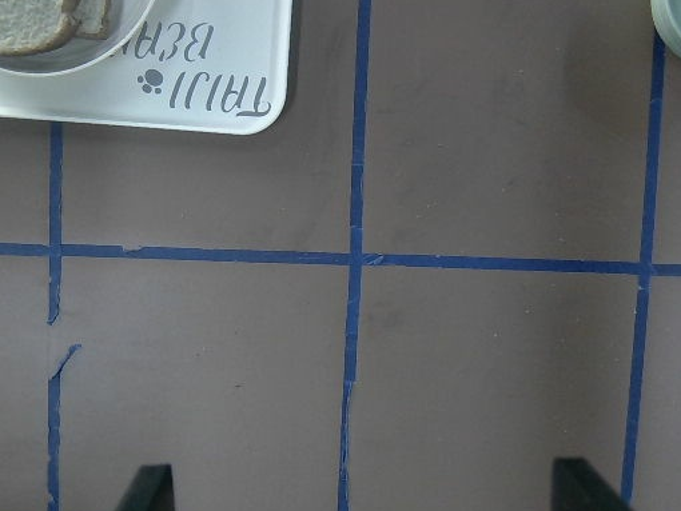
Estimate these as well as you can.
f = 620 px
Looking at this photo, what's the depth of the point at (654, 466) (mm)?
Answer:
Depth: 529 millimeters.
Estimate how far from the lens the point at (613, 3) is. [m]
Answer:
About 0.496 meters from the camera.
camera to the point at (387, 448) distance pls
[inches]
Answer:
Around 20.3 inches.
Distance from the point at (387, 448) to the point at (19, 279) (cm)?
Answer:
The distance is about 32.9 centimeters.
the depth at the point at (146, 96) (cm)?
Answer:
48.1 centimeters from the camera.
